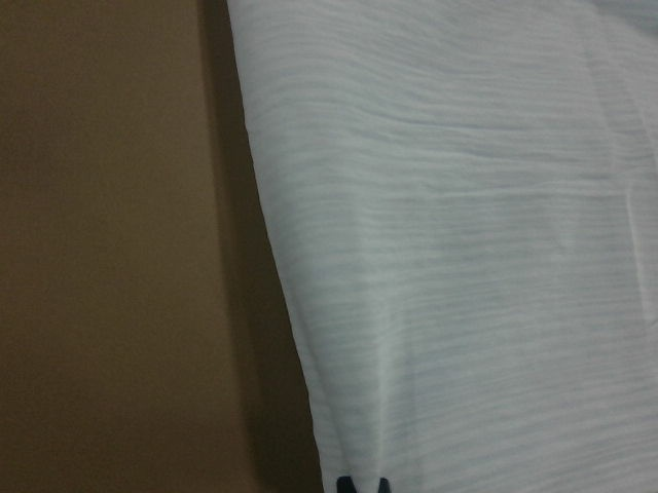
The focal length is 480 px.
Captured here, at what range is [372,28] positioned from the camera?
197 mm

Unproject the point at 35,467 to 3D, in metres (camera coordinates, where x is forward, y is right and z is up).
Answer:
(0.138, -0.085, -0.063)

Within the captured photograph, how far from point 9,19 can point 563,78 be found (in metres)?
0.231

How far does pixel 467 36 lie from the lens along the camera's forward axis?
21.6cm

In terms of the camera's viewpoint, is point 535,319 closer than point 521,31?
Yes

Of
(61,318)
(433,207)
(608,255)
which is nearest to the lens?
(61,318)

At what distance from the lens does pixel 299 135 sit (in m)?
0.171

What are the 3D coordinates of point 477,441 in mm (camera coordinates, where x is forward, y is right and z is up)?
(176, 54, -71)

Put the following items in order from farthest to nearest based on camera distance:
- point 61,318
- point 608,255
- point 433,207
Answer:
point 608,255, point 433,207, point 61,318

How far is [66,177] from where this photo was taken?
0.516 ft

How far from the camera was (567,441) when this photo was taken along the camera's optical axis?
0.187 meters

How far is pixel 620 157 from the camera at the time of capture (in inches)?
8.97

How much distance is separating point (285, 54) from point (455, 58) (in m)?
0.081

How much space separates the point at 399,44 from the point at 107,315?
0.155 m

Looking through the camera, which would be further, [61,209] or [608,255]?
[608,255]

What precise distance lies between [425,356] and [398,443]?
3.2 centimetres

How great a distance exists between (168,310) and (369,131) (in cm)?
9.8

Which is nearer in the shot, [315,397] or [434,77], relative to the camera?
[315,397]

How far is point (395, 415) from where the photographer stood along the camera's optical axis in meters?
0.164

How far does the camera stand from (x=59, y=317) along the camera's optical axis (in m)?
0.148

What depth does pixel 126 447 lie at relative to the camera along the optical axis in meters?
0.145

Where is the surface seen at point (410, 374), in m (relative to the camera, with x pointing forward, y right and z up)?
(0.171, 0.029, -0.045)

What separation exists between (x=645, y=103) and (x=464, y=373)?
174 mm
